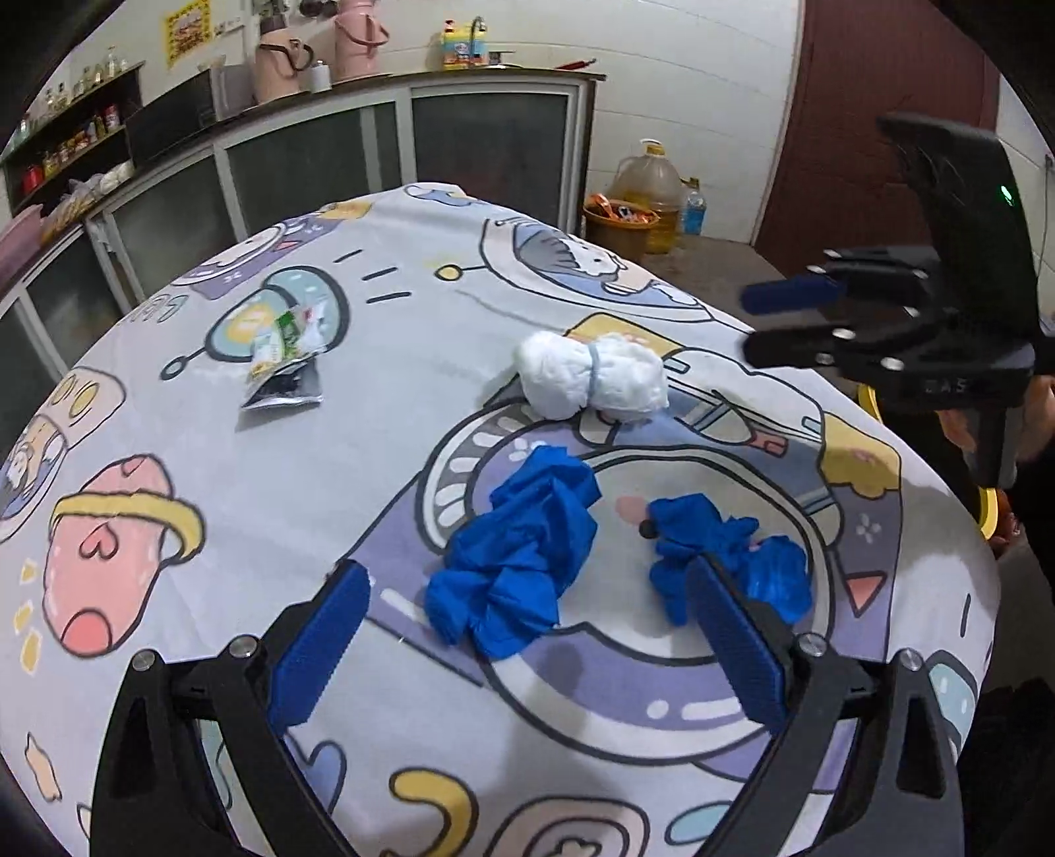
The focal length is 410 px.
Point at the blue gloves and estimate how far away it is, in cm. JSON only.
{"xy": [521, 560], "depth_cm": 14.2}
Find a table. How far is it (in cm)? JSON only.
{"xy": [264, 501], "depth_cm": 17.3}
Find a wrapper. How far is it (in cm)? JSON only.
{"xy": [283, 369], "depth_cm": 19.8}
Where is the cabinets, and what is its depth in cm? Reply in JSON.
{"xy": [316, 158], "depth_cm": 80.8}
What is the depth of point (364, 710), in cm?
12.2
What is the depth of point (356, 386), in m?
0.225
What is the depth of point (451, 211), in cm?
39.8
